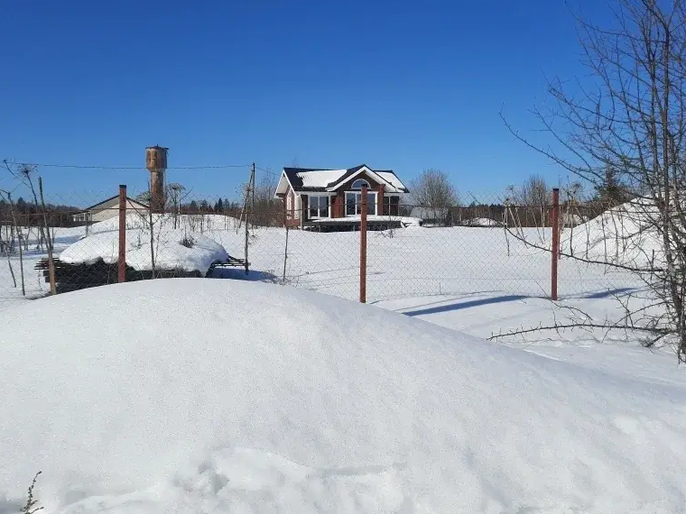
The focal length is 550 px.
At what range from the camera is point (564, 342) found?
16.6 feet

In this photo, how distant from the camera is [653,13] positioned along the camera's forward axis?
409cm

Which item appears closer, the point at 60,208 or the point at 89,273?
the point at 89,273

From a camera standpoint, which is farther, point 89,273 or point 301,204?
point 301,204

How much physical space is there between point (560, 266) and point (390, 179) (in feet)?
67.0

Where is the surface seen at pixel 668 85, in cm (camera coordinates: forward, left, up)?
(413, -248, 132)

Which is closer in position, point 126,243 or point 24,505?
point 24,505

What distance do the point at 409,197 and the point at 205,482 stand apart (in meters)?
46.8

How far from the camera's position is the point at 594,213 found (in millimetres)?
5536

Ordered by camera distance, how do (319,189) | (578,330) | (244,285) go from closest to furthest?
(244,285)
(578,330)
(319,189)

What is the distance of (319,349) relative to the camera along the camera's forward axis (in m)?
2.38

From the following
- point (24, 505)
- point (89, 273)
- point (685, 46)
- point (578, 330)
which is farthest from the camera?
point (89, 273)

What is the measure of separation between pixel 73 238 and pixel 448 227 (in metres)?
15.5

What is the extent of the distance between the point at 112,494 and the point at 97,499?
0.04 meters

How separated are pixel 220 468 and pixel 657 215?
4.06 meters

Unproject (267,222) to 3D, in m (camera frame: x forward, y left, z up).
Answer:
(28.30, 3.92, 1.84)

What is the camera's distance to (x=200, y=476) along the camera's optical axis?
5.97 ft

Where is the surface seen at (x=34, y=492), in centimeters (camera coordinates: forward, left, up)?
(174, 96, -73)

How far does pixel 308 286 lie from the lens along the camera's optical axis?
9.04 metres

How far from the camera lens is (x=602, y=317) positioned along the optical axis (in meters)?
6.19

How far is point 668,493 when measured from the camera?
80.5 inches

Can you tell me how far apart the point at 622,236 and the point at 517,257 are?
10949mm

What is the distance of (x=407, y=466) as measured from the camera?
1.96m
